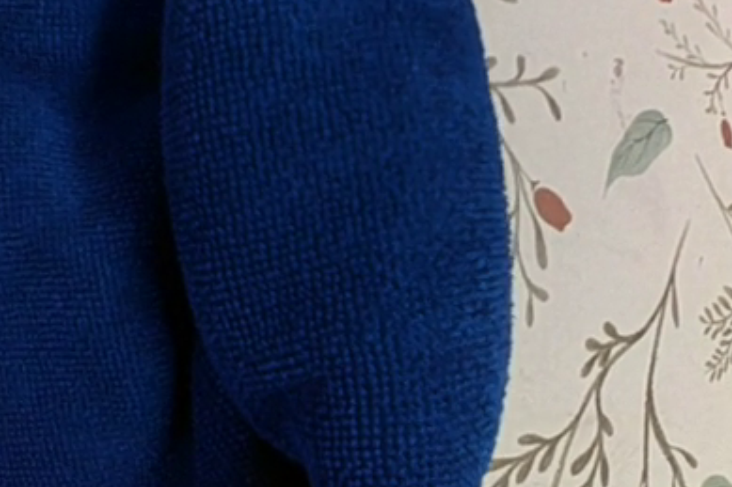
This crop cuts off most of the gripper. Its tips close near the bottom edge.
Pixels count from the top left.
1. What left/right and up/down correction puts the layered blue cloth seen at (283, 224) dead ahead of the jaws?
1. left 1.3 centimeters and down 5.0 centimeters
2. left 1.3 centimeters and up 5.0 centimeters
2
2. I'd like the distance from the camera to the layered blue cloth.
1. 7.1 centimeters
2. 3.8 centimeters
1
